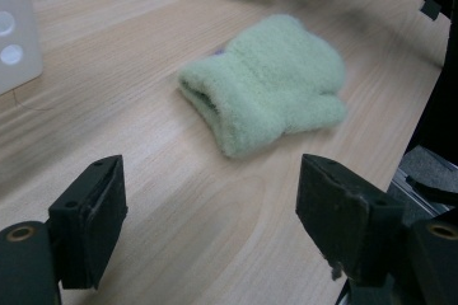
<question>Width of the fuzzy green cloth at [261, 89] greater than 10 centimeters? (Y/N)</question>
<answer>N</answer>
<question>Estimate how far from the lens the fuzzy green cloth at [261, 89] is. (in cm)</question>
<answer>15.1 centimeters</answer>
